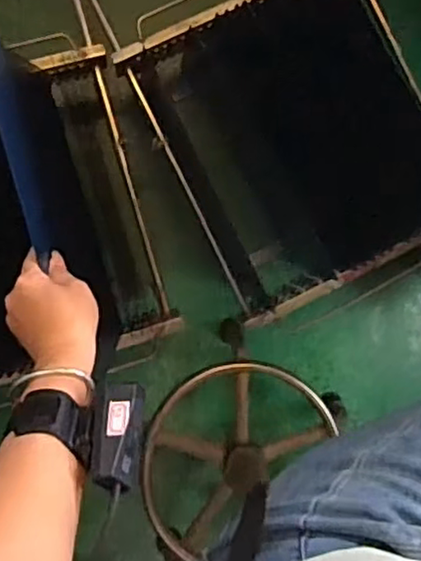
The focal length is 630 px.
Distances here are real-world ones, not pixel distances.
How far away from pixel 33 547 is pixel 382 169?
2.352ft

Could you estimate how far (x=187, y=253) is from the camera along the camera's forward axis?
3.888ft

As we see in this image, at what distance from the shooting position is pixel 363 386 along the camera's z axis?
123.7cm

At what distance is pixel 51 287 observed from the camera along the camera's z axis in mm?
555

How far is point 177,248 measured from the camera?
118.6 centimetres

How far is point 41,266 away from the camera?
58.9 centimetres

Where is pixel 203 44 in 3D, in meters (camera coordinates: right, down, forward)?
(-0.011, -0.382, 0.965)

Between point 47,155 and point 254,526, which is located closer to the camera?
point 254,526

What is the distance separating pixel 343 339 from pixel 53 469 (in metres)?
0.802

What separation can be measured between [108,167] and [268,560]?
57.7 centimetres

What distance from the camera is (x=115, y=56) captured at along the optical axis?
0.855 meters

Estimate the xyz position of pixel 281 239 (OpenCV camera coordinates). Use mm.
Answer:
(115, -73, 1038)

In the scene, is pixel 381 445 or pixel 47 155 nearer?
pixel 381 445

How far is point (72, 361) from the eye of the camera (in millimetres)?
529

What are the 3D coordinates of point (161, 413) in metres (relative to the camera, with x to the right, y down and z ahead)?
(-0.079, 0.200, 1.052)

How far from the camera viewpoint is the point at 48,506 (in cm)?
44.5

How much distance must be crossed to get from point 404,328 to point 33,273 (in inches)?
32.96

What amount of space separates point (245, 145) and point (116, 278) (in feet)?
1.030

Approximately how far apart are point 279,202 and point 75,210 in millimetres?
340

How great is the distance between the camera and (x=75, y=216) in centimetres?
86.9
